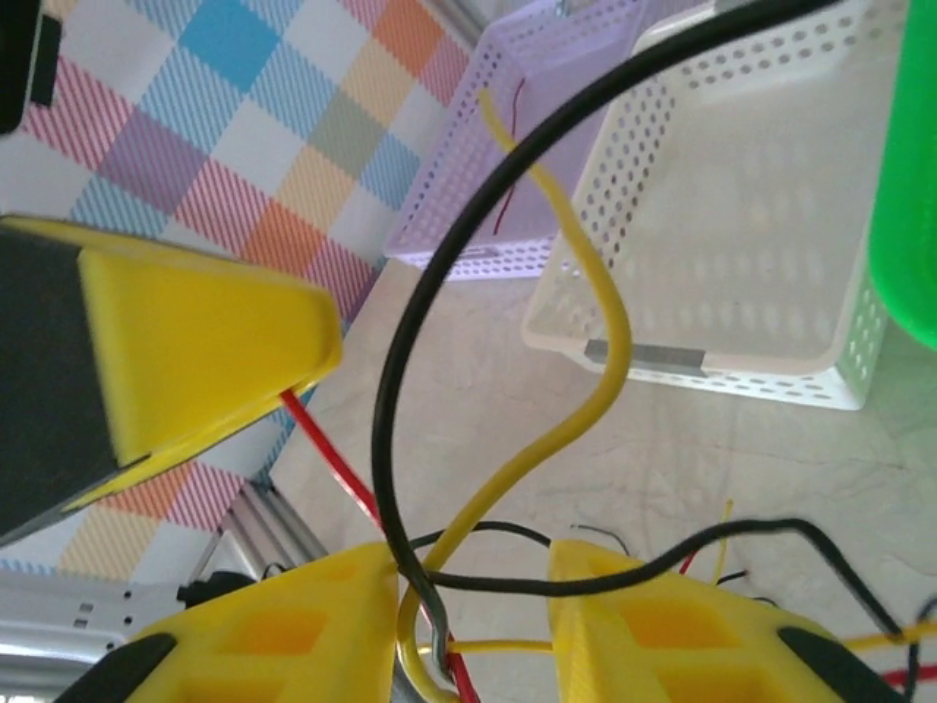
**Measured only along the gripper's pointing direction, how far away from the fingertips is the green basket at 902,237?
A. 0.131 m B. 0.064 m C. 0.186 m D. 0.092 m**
C. 0.186 m

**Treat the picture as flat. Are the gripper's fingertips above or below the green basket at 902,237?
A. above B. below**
B. below

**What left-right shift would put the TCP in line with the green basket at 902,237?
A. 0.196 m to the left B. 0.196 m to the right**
B. 0.196 m to the right

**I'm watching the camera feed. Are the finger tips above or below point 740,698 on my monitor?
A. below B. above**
B. above

